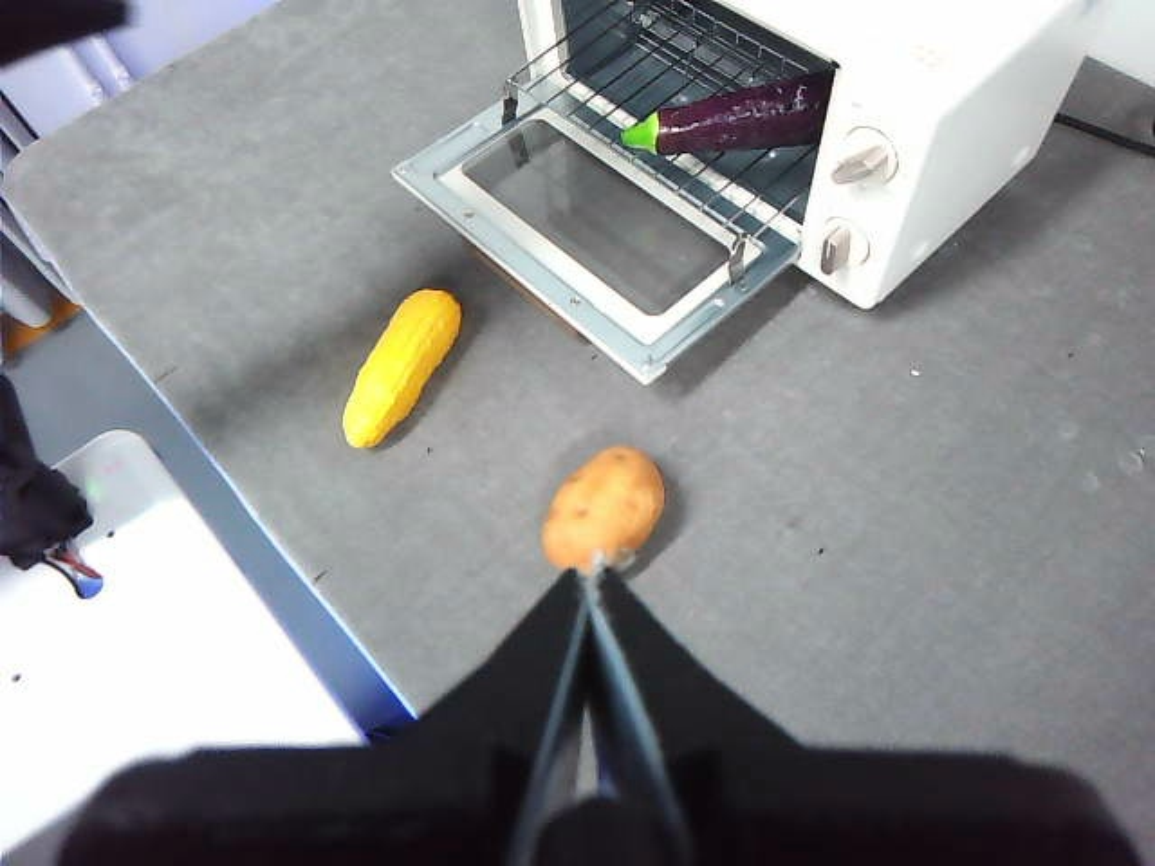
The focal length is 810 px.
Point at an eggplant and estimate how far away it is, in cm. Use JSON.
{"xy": [780, 112], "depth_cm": 55.4}
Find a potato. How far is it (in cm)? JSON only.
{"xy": [607, 506], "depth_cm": 49.3}
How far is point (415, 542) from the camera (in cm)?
55.2
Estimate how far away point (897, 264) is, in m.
0.55
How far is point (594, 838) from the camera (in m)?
0.08
